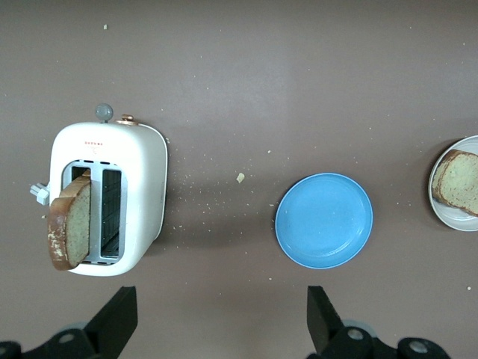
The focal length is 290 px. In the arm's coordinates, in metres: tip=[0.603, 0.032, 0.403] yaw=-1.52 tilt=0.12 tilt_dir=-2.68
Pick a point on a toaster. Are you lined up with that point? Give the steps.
Toaster: pixel (135, 188)
Going straight down, the gripper lands at: (225, 173)
Error right in the image ≈ -0.125 m
Error up in the image ≈ 0.010 m, after correcting for the viewing angle (in raw pixels, the point is below the landing spot)
Image right, in the arm's axes = (cos(yaw), sin(yaw)) = (cos(-1.52), sin(-1.52)) = (0.051, -0.999)
Image up, in the arm's axes = (-sin(yaw), cos(yaw)) = (0.999, 0.051)
Move = error right × image right + error up × image up = -0.125 × (0.051, -0.999) + 0.010 × (0.999, 0.051) = (0.004, 0.125) m
Target = tip + move = (0.603, 0.032) + (0.004, 0.125) = (0.607, 0.157) m
Distance to move = √(0.004² + 0.125²) = 0.125 m
Lined up (within 0.02 m)? 0.125 ≥ 0.02, so no
